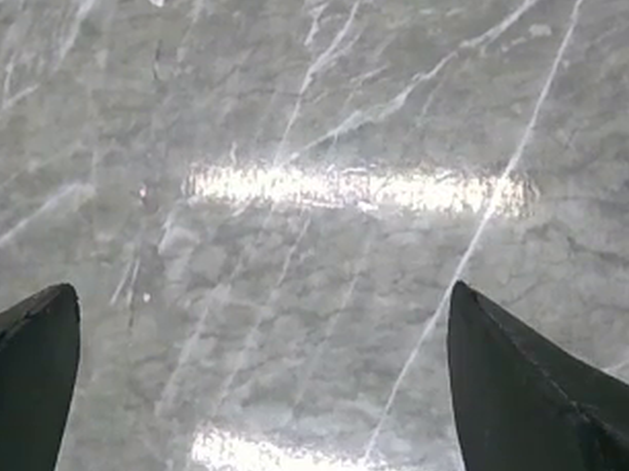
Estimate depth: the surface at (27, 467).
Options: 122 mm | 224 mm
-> 122 mm
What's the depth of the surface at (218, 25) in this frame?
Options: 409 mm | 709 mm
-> 409 mm
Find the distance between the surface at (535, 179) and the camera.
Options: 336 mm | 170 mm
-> 336 mm
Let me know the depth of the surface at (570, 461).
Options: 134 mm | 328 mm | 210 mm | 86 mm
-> 86 mm
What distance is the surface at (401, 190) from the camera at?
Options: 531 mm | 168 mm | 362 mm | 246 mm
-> 362 mm
